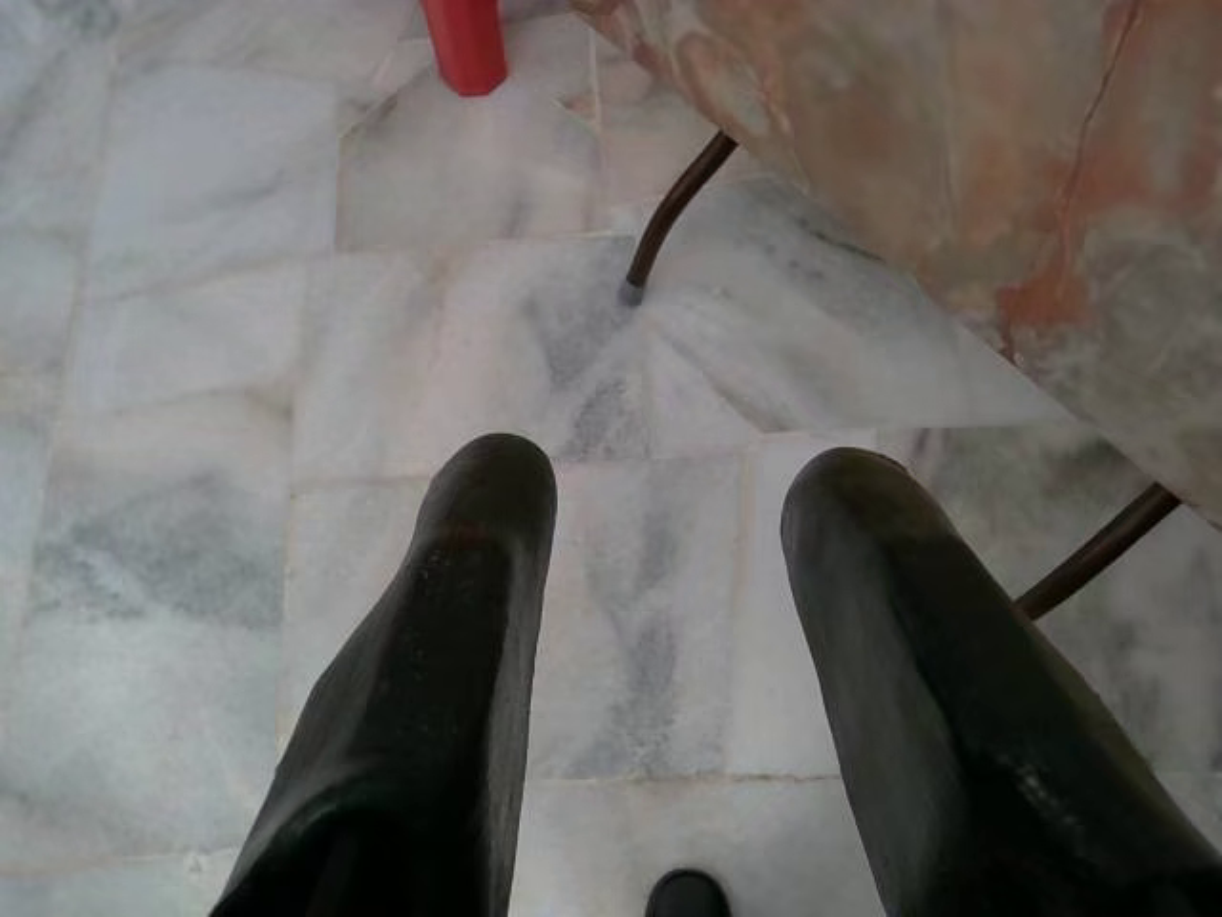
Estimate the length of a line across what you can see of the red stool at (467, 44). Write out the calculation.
Physical span: about 8.0 cm
Opposite edges: (433, 50), (501, 40)
Apparent span = sqrt((501 - 433)^2 + (50 - 40)^2) = 69 px
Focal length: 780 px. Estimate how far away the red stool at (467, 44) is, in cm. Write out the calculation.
Depth = focal length * physical span / apparent span = 780 * 8.0 / 69 = 90.4 cm
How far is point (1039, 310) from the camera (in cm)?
46.2
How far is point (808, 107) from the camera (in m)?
0.504
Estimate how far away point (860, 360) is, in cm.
78.9
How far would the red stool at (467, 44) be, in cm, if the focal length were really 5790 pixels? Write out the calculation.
Depth = focal length * physical span / apparent span = 5790 * 8.0 / 69 = 671.3 cm
